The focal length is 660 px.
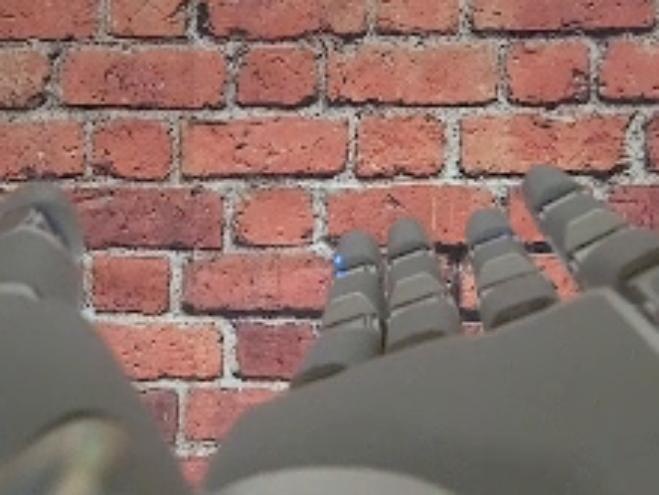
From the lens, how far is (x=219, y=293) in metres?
0.74

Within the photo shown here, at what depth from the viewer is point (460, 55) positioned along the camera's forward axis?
700 millimetres

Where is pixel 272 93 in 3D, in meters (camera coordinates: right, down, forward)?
(-0.062, -0.155, 0.709)

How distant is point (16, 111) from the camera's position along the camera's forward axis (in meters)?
0.72

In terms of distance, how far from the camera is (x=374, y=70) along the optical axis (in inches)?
27.68

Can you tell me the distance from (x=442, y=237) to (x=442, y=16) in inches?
8.61

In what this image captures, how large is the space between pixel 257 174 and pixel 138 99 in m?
0.15

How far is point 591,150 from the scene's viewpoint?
2.339 ft

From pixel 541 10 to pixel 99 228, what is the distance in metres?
0.53

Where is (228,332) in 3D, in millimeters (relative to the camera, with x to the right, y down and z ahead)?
(-114, 84, 749)

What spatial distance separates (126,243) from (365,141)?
0.931ft

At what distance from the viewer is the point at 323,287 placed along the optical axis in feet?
2.42

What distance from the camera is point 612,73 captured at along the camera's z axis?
700mm

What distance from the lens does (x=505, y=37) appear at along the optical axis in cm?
69.6

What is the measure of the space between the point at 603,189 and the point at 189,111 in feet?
1.49

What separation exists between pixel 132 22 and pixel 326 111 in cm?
23.0

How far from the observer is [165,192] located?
28.59 inches

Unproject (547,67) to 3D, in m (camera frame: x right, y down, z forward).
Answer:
(0.232, -0.179, 0.700)
